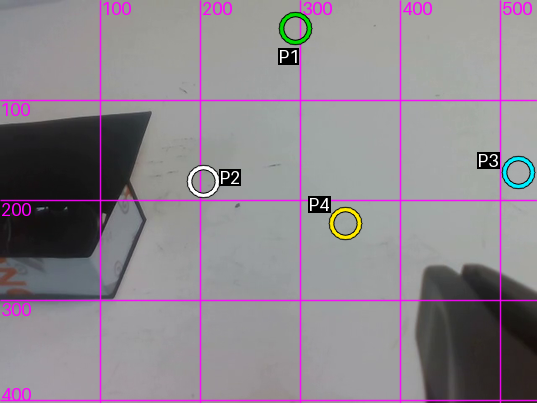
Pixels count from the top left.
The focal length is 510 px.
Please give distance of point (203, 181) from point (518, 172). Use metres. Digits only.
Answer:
0.214
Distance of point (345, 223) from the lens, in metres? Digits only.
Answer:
0.323
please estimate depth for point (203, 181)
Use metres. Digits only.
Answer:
0.378
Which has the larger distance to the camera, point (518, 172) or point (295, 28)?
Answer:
point (295, 28)
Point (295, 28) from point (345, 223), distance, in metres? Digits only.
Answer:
0.286
